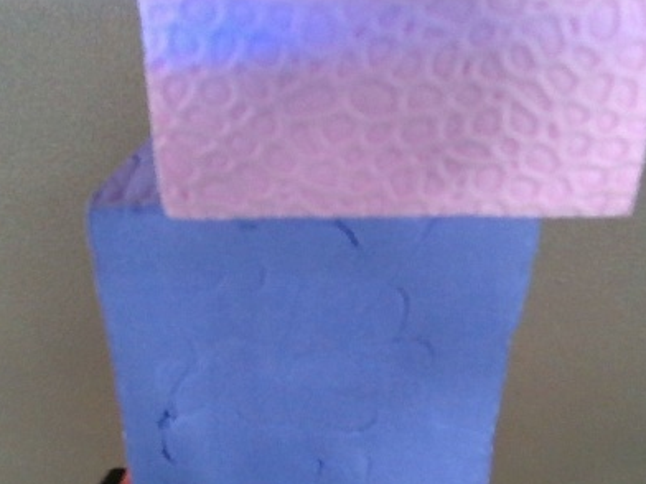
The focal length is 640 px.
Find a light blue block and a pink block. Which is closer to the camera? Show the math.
Light blue block: at (308, 367), depth ≈ 10.3 cm
Pink block: at (371, 43), depth ≈ 7.1 cm
Compare the depths: 7.1 < 10.3
Closer: pink block
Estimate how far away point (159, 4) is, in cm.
6.9
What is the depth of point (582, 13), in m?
0.07
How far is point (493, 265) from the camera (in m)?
0.09
